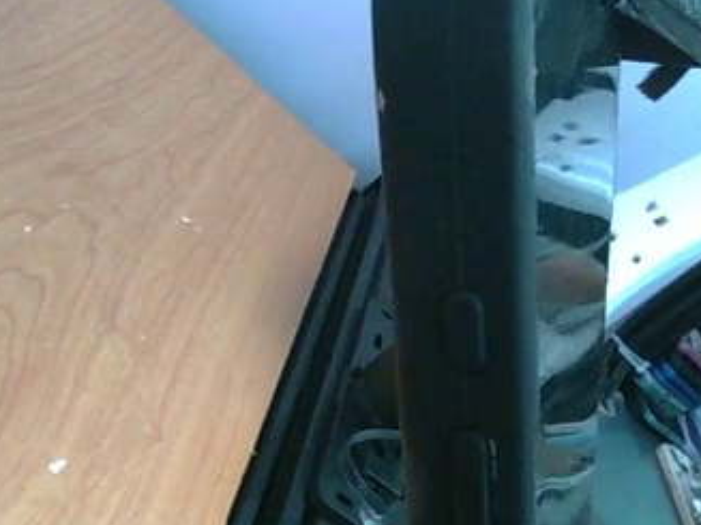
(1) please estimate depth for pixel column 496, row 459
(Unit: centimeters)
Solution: Roughly 6.9cm.
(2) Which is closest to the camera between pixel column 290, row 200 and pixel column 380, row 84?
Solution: Pixel column 380, row 84.
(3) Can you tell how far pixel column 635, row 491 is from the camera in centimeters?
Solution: Roughly 73.1cm.
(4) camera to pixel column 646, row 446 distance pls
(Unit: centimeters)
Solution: Roughly 81.3cm.
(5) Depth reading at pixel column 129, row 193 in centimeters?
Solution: Roughly 51.1cm.
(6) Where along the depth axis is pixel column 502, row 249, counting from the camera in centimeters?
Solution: Roughly 6.4cm.
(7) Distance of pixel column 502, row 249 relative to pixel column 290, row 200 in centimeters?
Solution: Roughly 57.8cm.
